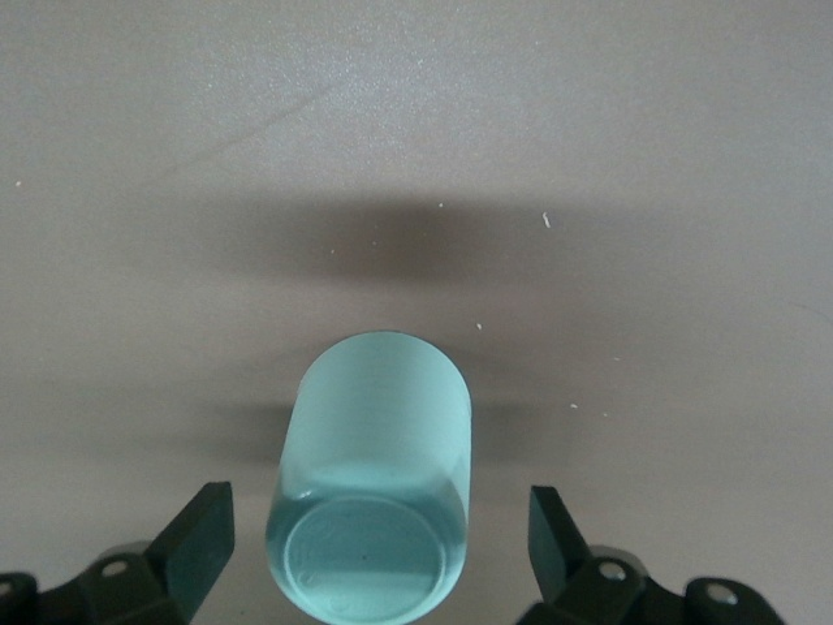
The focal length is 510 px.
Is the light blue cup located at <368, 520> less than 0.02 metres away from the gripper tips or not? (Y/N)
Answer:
N
